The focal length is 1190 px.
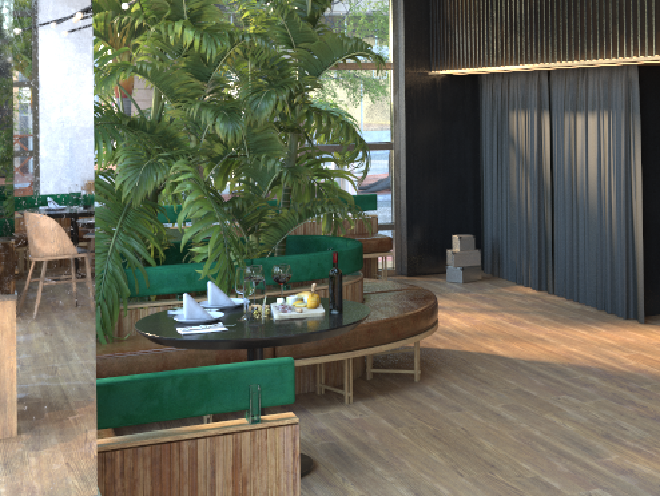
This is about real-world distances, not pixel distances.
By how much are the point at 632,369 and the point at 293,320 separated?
9.22 feet

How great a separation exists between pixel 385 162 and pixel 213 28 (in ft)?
16.1

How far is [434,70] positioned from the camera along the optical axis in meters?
11.8

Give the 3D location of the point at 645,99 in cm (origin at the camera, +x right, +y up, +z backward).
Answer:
(250, 116, -922)

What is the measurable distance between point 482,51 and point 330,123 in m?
2.67

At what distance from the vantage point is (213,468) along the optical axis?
14.8 feet

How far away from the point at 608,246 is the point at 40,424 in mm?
6889

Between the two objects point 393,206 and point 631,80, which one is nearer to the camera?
point 631,80

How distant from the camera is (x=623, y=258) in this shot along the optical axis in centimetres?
927

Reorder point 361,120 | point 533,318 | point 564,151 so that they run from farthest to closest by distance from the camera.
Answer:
1. point 361,120
2. point 564,151
3. point 533,318

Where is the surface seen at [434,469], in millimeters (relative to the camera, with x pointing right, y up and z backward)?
(518, -1064, -5945)

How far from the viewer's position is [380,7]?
39.3ft

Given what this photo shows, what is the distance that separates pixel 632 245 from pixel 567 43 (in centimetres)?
169

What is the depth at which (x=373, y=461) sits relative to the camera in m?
6.15

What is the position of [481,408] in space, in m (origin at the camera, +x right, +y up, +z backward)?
(0.88, -0.92, -7.00)

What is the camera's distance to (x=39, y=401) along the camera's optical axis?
10.9ft

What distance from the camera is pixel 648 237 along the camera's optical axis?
9359 mm

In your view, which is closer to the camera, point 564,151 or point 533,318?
point 533,318

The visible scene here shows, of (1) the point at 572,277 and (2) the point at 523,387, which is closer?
(2) the point at 523,387

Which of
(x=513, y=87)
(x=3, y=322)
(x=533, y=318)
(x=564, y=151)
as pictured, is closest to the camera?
(x=3, y=322)

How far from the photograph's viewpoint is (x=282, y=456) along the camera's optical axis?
4574 millimetres

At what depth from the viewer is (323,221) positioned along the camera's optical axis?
901 cm

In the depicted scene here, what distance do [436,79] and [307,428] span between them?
5.90 meters
